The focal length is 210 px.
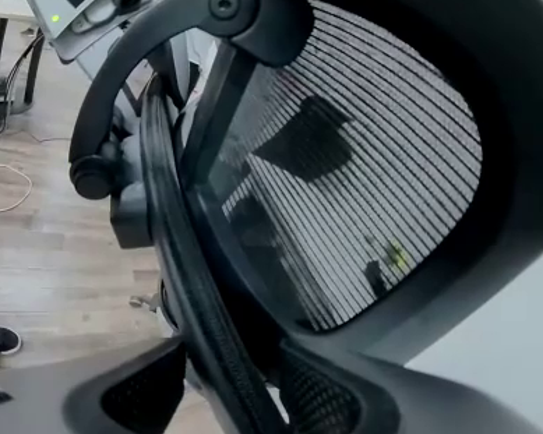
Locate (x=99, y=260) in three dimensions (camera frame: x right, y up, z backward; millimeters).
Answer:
(-803, -198, -770)

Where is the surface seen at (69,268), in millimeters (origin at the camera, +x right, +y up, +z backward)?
(-872, -217, -637)

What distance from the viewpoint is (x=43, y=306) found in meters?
0.474

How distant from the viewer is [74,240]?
2.366 feet

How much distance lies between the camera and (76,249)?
2.316 feet

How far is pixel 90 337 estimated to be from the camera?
1.818 feet

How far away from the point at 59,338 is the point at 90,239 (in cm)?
49.3

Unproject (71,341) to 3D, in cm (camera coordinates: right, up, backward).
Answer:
(-74.3, -47.3, -49.3)

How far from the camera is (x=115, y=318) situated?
2.225ft

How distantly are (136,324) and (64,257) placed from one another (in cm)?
45.4

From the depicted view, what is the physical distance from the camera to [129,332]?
0.688 metres

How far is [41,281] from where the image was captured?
513 millimetres

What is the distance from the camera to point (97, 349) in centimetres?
55.1

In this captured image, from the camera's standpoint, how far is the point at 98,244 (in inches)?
31.82
